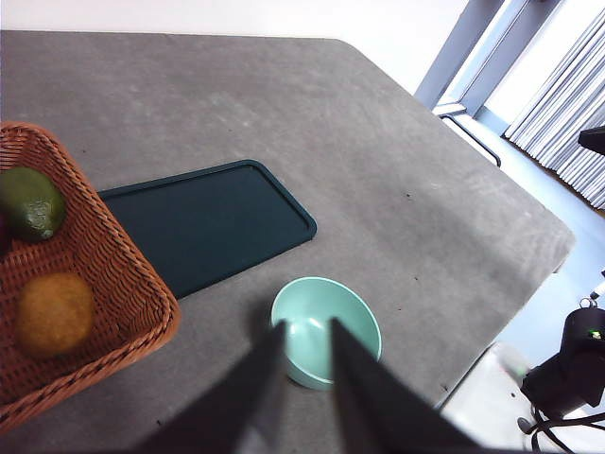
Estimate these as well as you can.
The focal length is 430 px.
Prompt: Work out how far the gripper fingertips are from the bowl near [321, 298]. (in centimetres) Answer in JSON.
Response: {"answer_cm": 36.3}

